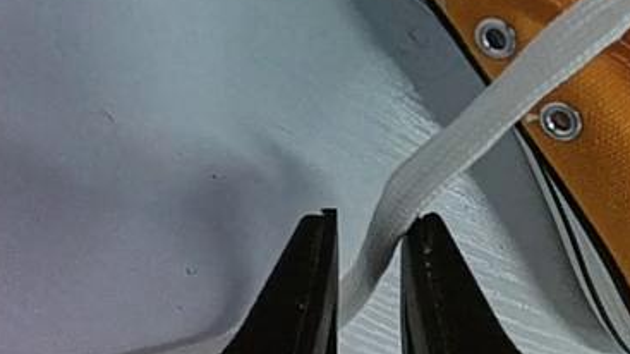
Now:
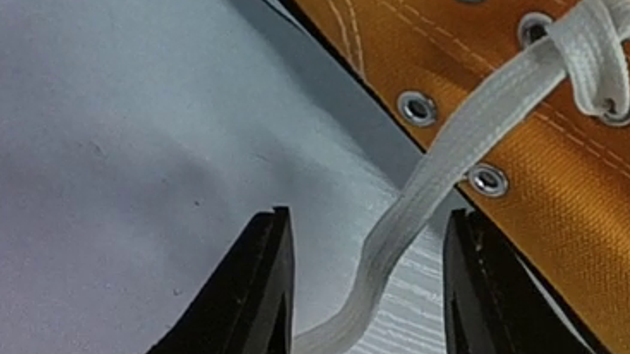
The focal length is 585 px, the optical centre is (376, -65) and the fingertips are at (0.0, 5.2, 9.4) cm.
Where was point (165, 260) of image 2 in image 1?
[179, 239]
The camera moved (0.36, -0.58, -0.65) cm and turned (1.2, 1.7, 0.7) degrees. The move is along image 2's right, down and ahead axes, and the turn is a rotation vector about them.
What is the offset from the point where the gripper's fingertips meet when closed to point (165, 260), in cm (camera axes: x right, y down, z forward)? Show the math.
In image 1: (179, 239)
Lens distortion: too large to triangulate
Depth by eye ~ 12.4 cm
Right of the camera ~ -5.3 cm
Down from the camera ~ 8.1 cm
Offset = (right, down, depth) - fingertips = (-5.3, 8.1, 12.4) - (0.0, 5.2, 9.4) = (-5.3, 2.9, 3.0) cm
Would the fingertips close on that exact spot? no
